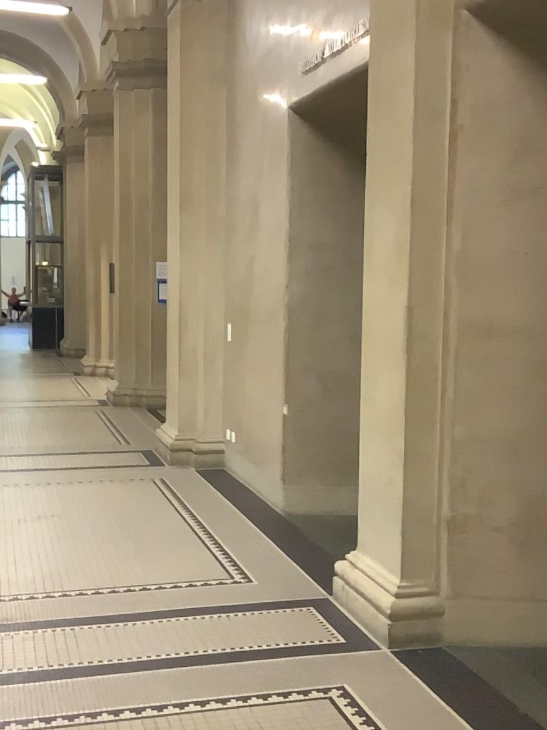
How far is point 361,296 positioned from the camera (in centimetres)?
484

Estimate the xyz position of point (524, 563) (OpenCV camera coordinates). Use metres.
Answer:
(1.10, 0.87, 4.40)

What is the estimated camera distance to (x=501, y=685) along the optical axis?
3.92 m

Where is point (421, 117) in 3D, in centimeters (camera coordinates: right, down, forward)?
(64, -107, 432)

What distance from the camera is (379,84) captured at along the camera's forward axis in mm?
4537

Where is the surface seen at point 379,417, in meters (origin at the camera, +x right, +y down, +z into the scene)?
(0.49, 0.25, 4.66)

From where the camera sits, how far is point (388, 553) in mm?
4629

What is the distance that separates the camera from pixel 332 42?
4.78 metres

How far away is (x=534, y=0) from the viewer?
379cm

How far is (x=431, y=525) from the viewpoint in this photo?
14.5ft

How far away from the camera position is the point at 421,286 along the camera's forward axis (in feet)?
14.3

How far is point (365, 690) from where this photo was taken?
12.6 ft
